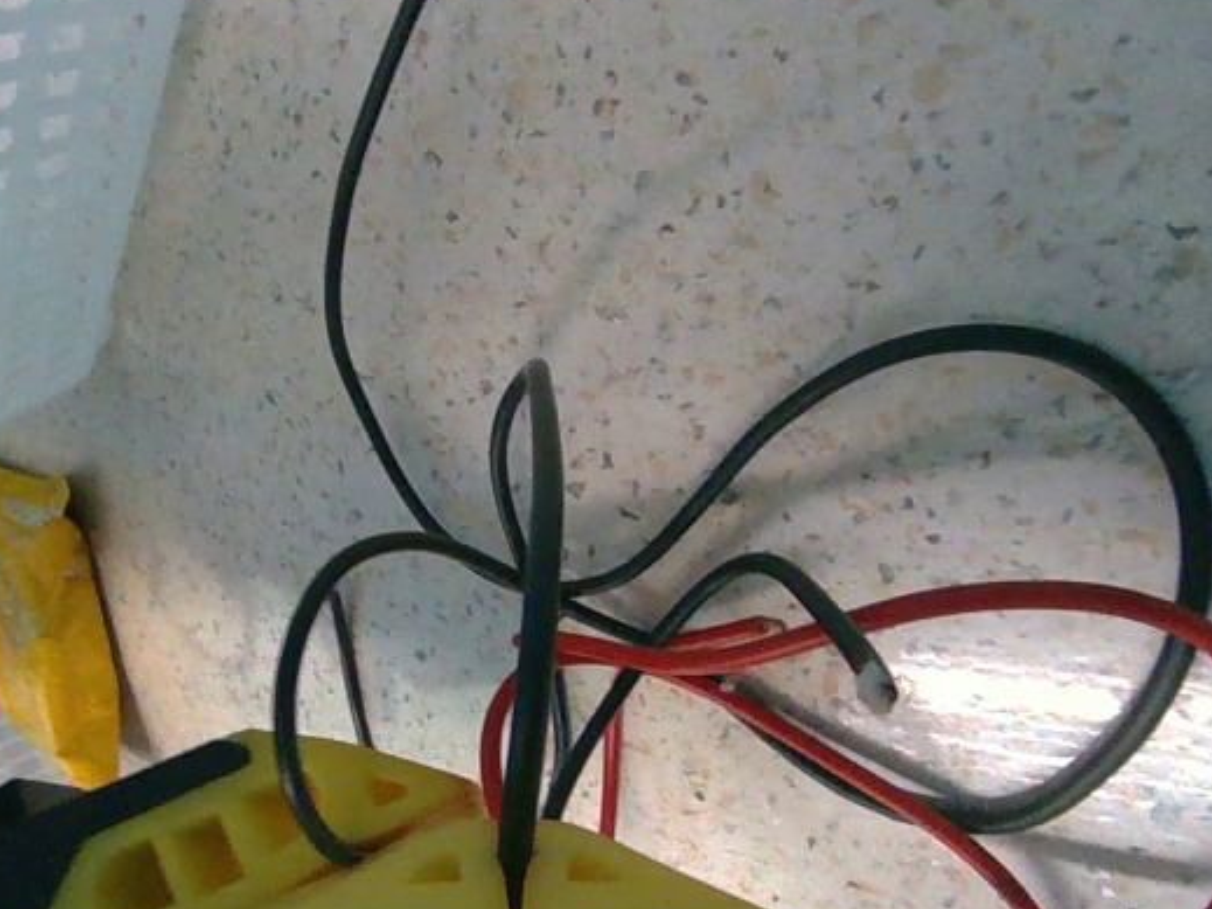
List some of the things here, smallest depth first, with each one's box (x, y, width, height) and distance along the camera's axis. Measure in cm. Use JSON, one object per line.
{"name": "red cable", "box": [670, 617, 117, 33], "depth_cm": 14.9}
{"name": "red cable", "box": [598, 715, 26, 124], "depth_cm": 17.8}

